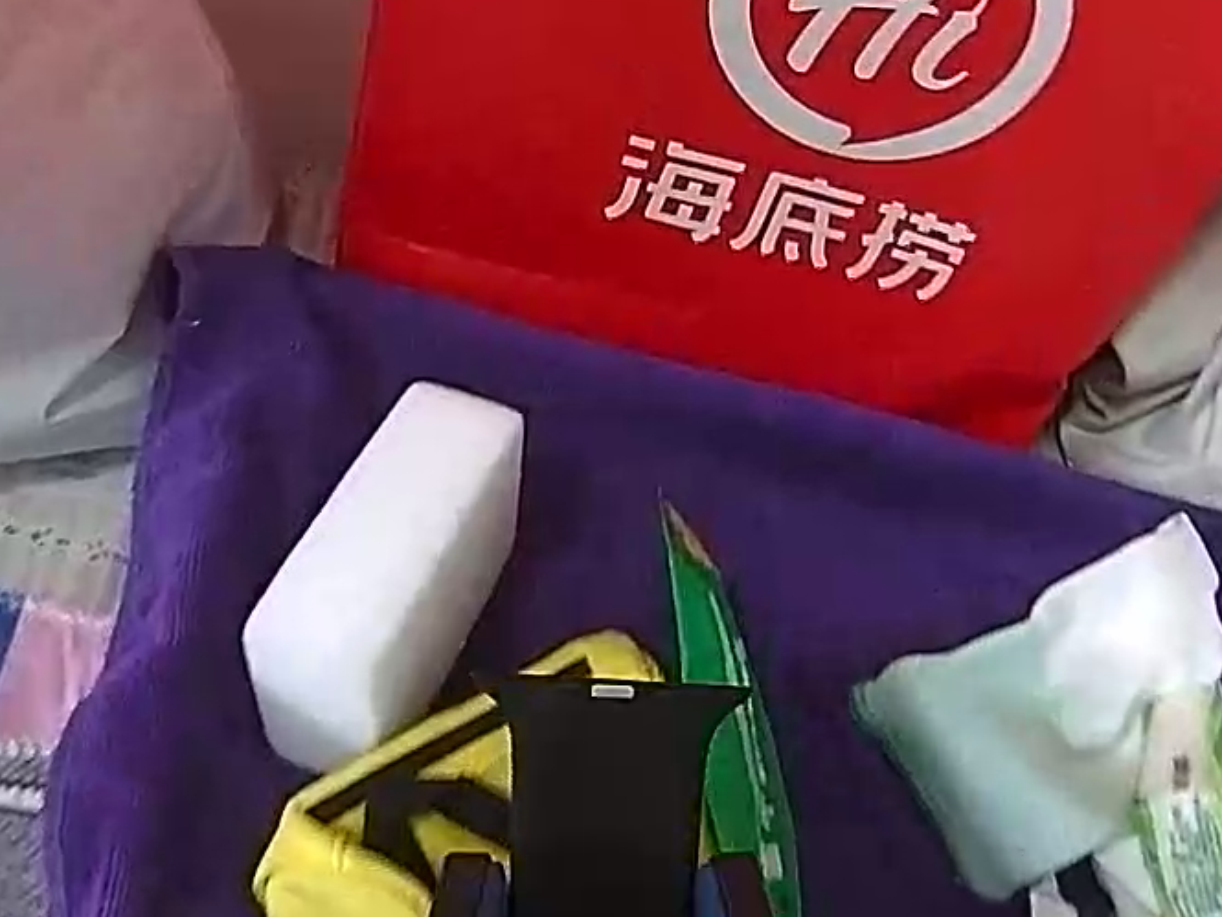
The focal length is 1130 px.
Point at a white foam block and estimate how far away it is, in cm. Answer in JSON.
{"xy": [392, 594], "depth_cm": 22.5}
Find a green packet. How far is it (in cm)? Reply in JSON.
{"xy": [746, 778], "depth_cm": 24.6}
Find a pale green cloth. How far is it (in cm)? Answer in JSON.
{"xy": [998, 778], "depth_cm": 27.8}
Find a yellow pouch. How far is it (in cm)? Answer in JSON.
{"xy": [368, 886], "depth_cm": 19.5}
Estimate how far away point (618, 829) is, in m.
0.13
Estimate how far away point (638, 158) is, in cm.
26.5
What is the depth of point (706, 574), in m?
0.27
